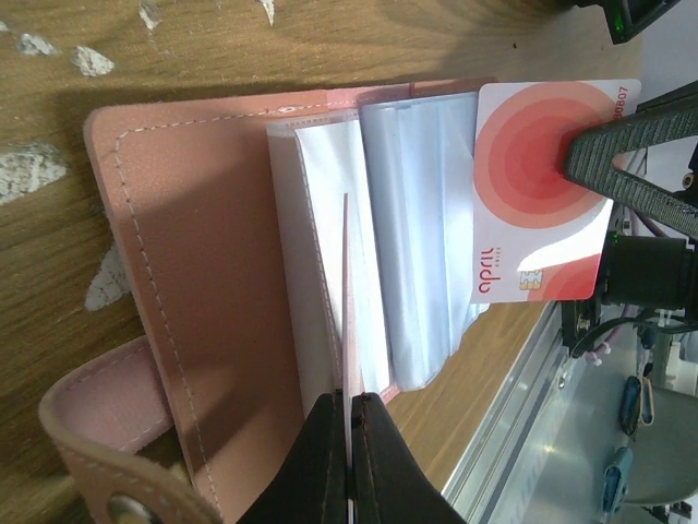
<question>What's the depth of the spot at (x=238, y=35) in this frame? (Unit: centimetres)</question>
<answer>Approximately 9.4 cm.</answer>
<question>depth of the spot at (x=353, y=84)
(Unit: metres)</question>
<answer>The camera is 0.124 m from the spot at (x=353, y=84).</answer>
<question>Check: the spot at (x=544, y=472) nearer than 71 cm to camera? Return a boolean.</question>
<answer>True</answer>
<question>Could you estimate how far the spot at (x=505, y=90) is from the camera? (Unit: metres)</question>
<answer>It's 0.145 m away.</answer>
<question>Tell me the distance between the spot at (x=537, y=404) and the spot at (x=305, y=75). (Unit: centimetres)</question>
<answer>Somewhere around 28.5 cm.</answer>
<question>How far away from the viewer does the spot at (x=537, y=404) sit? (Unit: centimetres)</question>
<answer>It's about 30.5 cm away.</answer>
